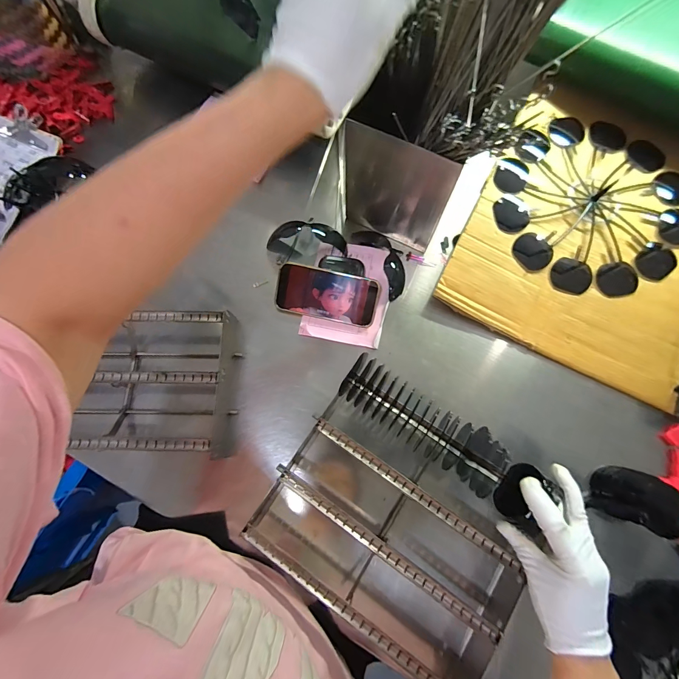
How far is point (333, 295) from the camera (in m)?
0.536
